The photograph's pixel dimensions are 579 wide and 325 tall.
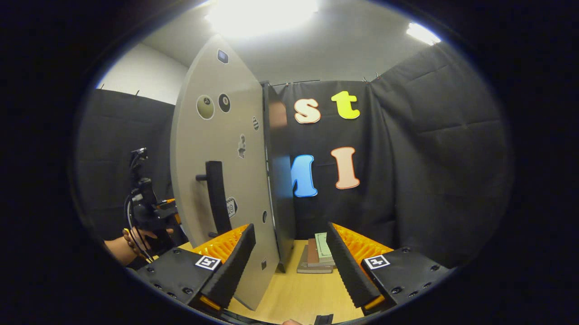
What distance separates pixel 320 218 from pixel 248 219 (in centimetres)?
65.4

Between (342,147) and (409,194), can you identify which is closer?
(409,194)

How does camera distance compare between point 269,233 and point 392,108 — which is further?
point 392,108

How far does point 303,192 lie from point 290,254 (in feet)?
1.401

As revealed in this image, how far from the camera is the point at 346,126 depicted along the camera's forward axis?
852 mm

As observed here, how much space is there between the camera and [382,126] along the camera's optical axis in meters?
0.739

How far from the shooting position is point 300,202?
2.786ft

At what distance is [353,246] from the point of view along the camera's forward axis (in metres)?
0.090

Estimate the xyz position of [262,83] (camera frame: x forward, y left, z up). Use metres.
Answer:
(0.454, 0.105, 0.354)

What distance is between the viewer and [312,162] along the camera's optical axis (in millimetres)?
868

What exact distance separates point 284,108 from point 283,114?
0.225 ft

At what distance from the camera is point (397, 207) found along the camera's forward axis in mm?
609

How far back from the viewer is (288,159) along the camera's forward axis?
2.380 feet

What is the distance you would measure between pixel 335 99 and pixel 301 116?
299 millimetres

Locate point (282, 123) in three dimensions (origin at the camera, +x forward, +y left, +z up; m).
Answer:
(0.649, 0.037, 0.227)

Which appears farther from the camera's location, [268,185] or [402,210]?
[402,210]

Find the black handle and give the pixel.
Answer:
(216,196)

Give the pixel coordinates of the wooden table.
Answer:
(294, 294)

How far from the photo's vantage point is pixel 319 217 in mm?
821
